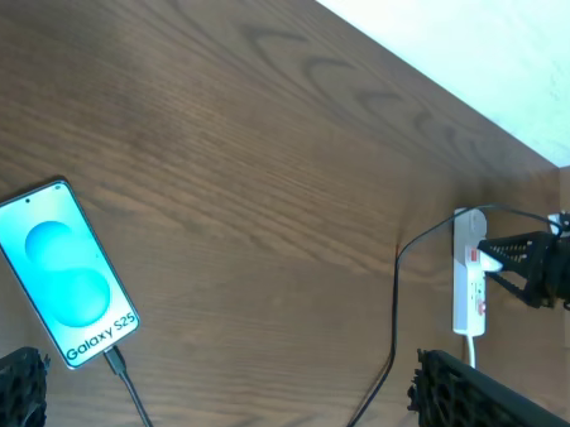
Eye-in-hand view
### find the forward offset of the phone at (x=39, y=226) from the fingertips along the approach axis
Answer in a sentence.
That'd be 8.9 inches.

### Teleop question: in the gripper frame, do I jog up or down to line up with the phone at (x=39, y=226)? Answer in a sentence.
Move down.

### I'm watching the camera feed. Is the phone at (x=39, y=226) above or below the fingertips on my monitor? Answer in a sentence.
The phone at (x=39, y=226) appears above the fingertips in the shot.

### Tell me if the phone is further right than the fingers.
No.

